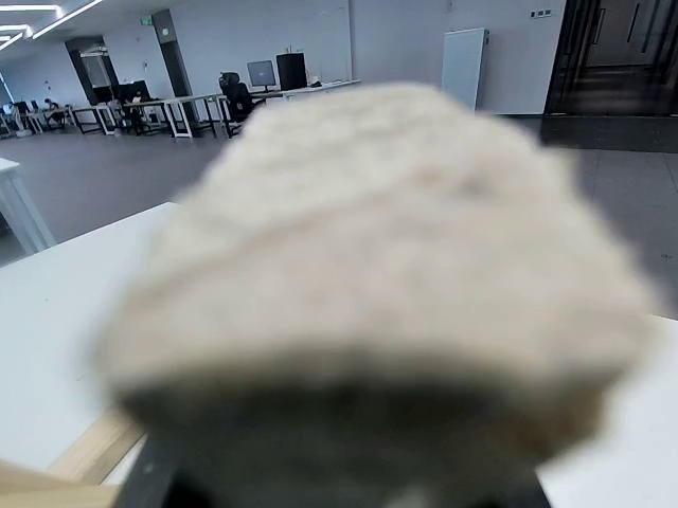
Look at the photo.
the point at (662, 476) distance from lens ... 172 millimeters
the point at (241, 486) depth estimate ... 62 millimeters
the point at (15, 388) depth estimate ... 312 millimeters
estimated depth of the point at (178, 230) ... 65 millimeters
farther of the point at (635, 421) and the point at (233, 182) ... the point at (635, 421)
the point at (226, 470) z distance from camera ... 60 millimeters
